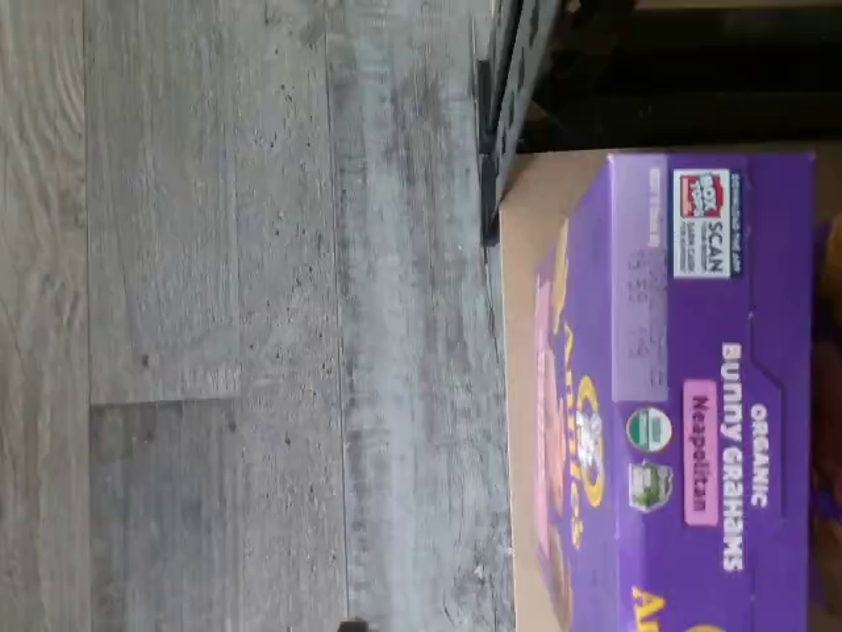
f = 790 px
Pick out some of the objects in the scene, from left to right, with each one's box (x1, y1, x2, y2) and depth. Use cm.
- black metal rack: [476, 0, 842, 244], 32.4 cm
- brown cardboard box: [500, 145, 842, 632], 38.7 cm
- purple bunny grahams box: [534, 154, 813, 632], 18.0 cm

